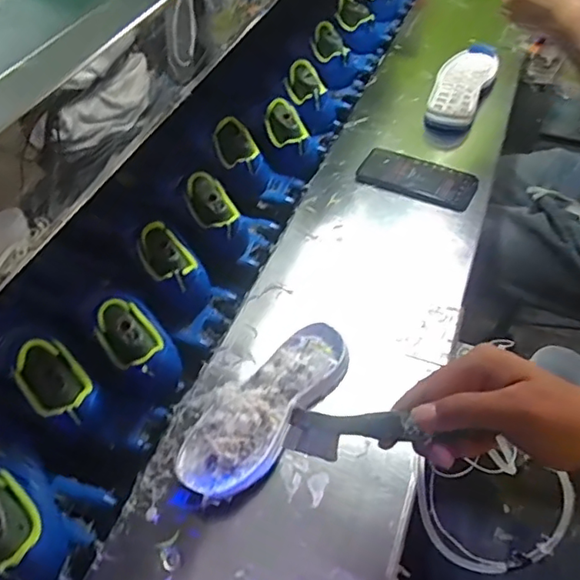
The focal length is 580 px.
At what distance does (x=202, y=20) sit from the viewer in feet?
4.353

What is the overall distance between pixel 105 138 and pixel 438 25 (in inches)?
26.29

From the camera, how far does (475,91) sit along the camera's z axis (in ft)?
2.907

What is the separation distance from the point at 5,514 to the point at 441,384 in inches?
14.67

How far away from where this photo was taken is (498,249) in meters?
0.937

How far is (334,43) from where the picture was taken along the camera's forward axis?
3.279ft

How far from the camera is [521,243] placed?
0.903 m

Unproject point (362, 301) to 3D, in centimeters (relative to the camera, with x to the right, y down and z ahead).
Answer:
(8.4, 1.4, 66.9)

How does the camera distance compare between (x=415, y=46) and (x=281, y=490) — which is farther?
(x=415, y=46)

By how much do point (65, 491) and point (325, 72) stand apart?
0.783m

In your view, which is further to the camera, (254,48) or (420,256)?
(254,48)

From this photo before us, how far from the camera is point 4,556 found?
1.552 feet

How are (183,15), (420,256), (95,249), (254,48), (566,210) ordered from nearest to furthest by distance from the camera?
(420,256) < (95,249) < (566,210) < (254,48) < (183,15)

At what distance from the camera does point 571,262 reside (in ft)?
2.795

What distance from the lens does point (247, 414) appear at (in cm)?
53.5

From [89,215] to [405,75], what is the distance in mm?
613

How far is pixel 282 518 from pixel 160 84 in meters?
0.926

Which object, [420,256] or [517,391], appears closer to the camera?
[517,391]

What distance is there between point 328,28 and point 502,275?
516 mm

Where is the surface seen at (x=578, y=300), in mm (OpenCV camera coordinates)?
(435, 16, 871)

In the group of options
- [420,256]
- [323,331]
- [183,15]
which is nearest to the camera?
[323,331]

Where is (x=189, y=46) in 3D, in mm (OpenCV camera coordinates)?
(-243, -590, 1394)

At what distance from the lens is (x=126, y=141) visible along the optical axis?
1107 millimetres
